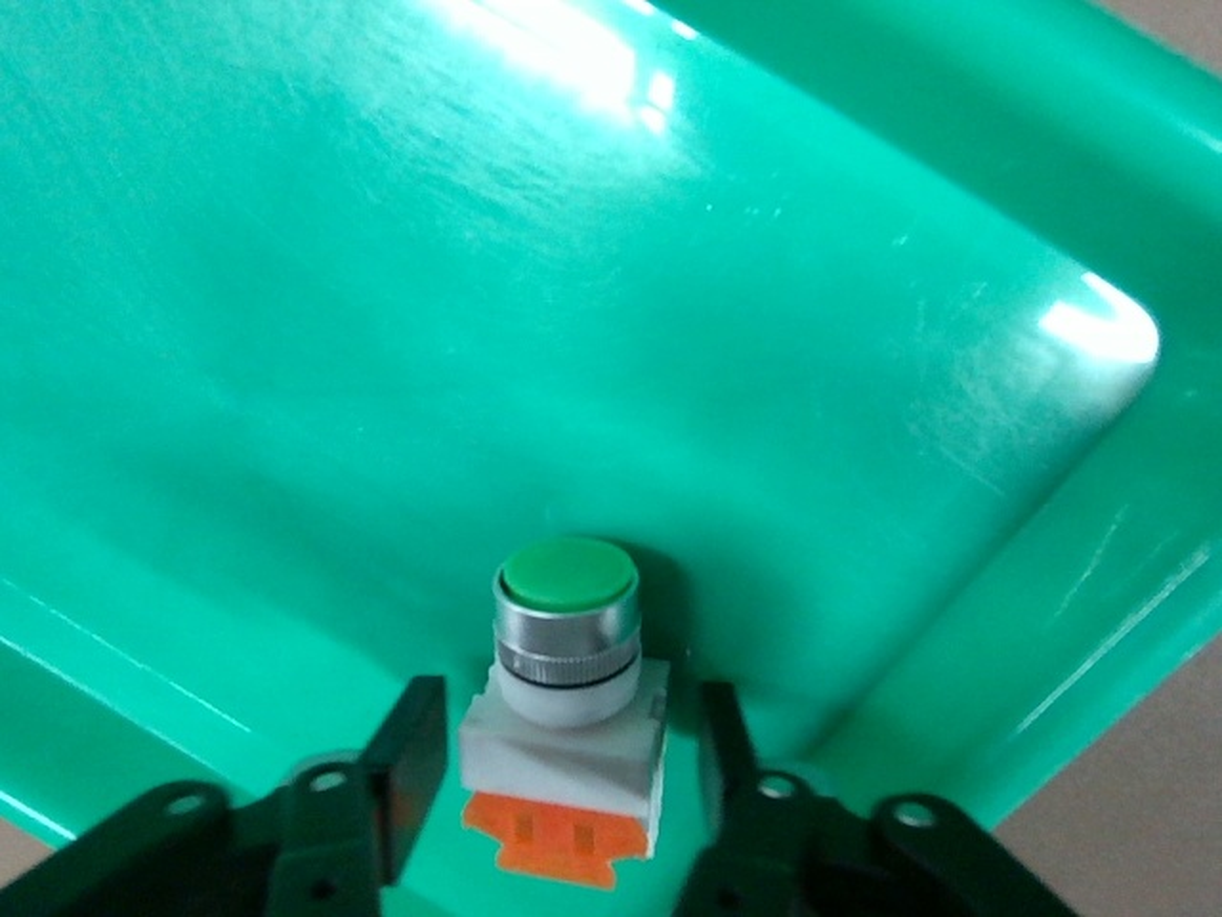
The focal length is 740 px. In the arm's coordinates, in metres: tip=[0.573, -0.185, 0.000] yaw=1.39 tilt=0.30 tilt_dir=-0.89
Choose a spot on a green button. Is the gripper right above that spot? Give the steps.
Green button: pixel (564, 717)
Spot straight below the gripper: (570, 746)
Error right in the picture ~ 0.006 m
Error up in the picture ~ 0.025 m
Picture right, in the arm's axes = (cos(yaw), sin(yaw)) = (cos(1.39), sin(1.39)) = (0.180, 0.984)
Picture up, in the arm's axes = (-sin(yaw), cos(yaw)) = (-0.984, 0.180)
Move = error right * picture right + error up * picture up = 0.006 * (0.180, 0.984) + 0.025 * (-0.984, 0.180) = (-0.024, 0.010) m
Goal = tip + move = (0.573, -0.185) + (-0.024, 0.010) = (0.549, -0.175) m
Length of the move = sqrt((-0.024)**2 + 0.010**2) = 0.026 m
Lined up (within 0.02 m)? 0.026 >= 0.02, so no
